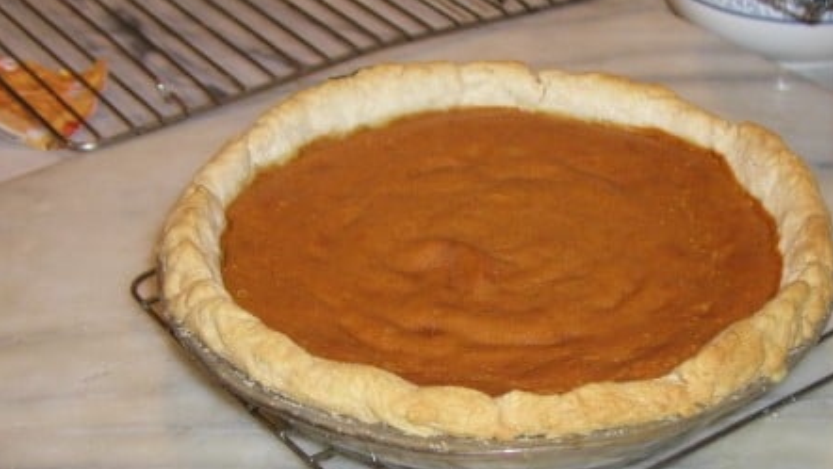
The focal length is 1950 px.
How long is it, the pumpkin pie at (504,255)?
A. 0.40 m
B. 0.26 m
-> B
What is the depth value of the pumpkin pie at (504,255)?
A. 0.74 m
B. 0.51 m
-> A
